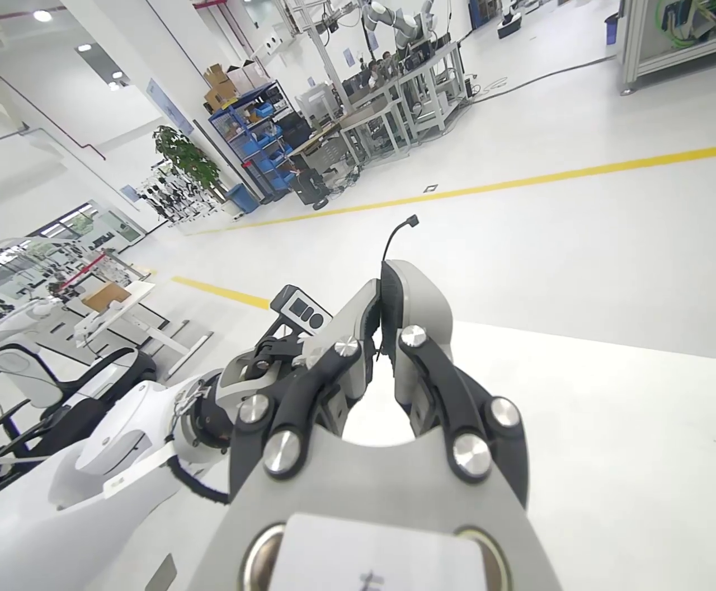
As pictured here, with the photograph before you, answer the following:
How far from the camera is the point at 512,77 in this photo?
363.4 centimetres

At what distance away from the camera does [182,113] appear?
412.0 centimetres

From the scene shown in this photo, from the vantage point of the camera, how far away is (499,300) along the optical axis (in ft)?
4.209

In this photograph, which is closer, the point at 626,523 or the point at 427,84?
the point at 626,523

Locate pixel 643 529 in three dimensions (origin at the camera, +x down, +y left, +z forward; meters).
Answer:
(0.253, -0.263, 0.245)

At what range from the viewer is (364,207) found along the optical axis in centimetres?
287.9

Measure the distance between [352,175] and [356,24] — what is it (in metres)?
2.055

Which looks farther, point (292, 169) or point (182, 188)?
point (182, 188)

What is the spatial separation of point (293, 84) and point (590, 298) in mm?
5539

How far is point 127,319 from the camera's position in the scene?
77.62 inches

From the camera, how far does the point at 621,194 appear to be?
1400mm

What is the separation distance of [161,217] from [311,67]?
503.7cm

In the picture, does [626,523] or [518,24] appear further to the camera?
[518,24]

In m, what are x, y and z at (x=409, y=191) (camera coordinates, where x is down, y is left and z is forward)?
(-0.918, -0.318, 2.683)

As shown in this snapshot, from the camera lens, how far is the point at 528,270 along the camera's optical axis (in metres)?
1.330

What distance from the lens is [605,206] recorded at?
4.549 feet

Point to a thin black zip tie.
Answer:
(413, 221)

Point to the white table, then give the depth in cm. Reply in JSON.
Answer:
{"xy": [587, 391], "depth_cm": 34.3}

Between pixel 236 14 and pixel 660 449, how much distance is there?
763.4cm
